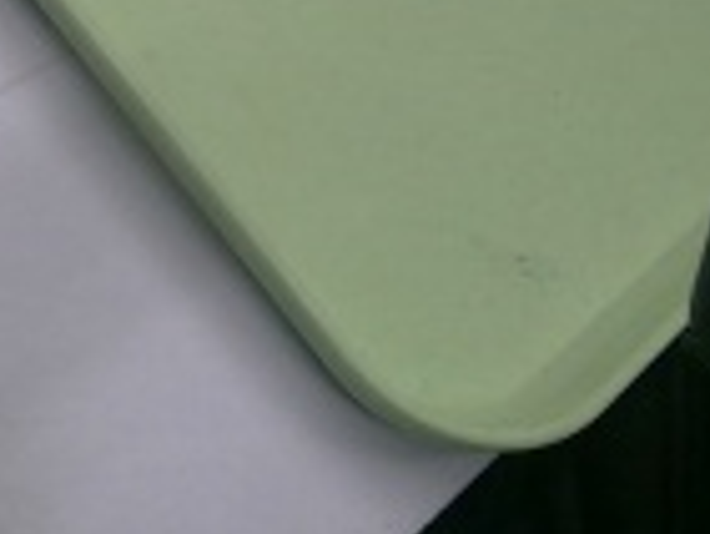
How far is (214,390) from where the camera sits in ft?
0.622

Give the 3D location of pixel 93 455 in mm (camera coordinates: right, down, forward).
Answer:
(-42, 31, 175)

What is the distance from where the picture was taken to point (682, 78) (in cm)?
26.7

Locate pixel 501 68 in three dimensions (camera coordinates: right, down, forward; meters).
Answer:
(0.029, -0.042, 0.243)

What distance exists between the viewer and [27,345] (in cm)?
17.6

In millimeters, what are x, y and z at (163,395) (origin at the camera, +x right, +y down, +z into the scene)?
(-33, 22, 185)

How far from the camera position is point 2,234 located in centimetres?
18.1

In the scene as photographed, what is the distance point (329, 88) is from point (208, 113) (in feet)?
0.091

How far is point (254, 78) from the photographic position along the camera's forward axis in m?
0.214

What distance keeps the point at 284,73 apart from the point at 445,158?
0.037 meters

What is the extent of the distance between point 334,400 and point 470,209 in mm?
50

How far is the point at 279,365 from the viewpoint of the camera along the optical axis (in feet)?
0.649

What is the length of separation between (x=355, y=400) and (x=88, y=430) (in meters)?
0.050

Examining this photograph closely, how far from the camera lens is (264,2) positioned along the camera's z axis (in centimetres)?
22.2

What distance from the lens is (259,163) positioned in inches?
8.15

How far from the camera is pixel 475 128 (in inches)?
9.22
